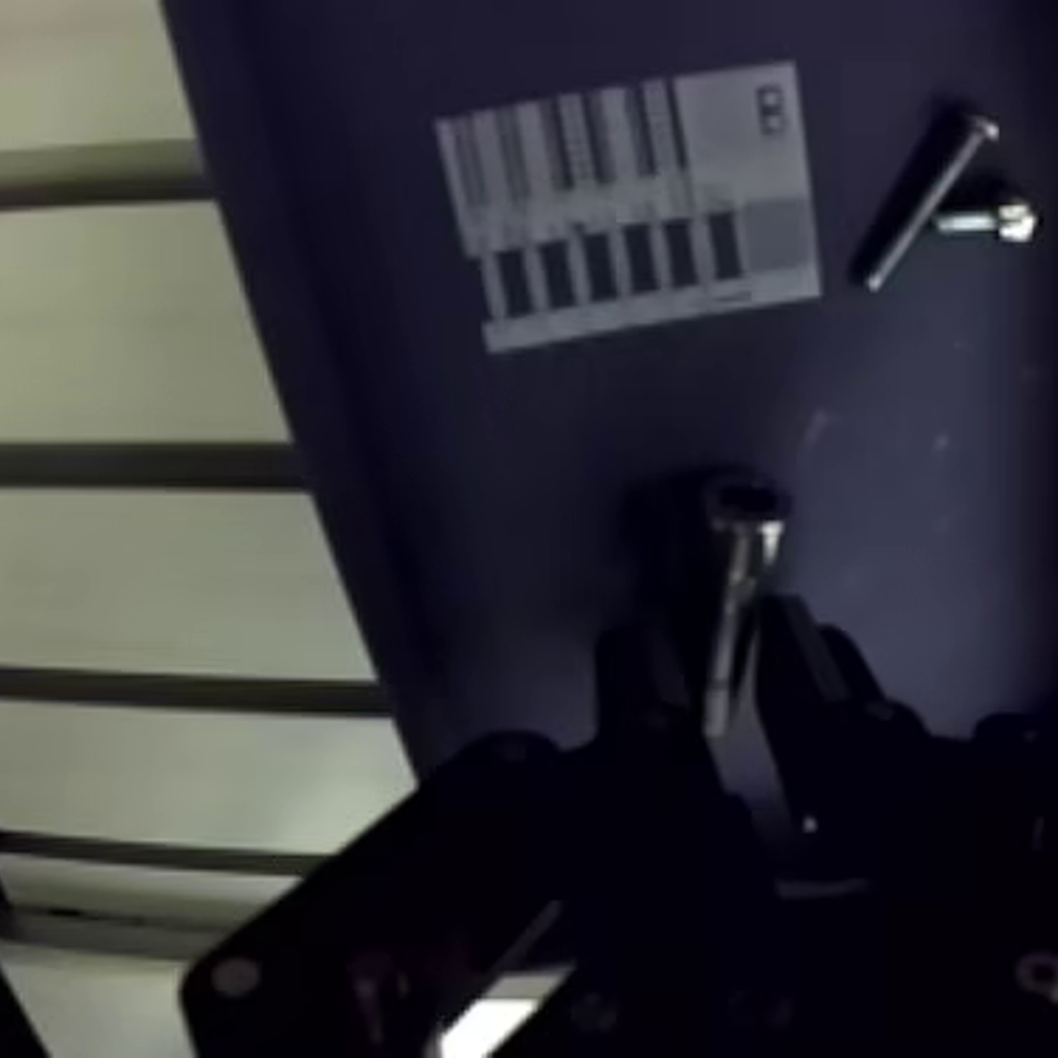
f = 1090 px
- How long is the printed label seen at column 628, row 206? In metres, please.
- Roughly 0.051 metres.
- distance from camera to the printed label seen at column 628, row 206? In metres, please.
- The depth is 0.146 metres.
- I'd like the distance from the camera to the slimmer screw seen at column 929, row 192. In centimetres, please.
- The depth is 14.2 centimetres.
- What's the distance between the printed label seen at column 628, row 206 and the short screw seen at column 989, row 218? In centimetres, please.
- About 5.3 centimetres.
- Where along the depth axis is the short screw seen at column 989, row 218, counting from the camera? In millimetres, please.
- Around 142 millimetres.
